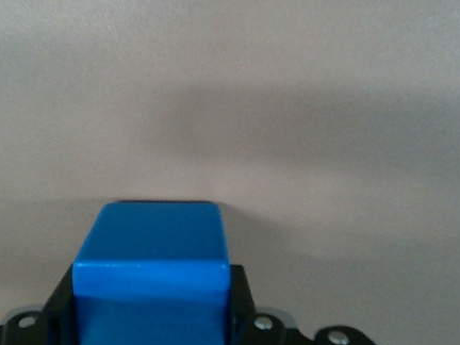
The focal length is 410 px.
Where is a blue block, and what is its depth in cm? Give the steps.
Location: (152, 275)
Edges: (75, 297), (227, 297)
Span in the image = 227 − 75 = 152 px
Real span ≈ 4.5 cm
Depth = focal length × real span / span in the image = 410 × 4.5 / 152 = 12.1 cm
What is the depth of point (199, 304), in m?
0.122
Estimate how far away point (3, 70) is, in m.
0.155
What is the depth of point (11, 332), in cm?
11.2
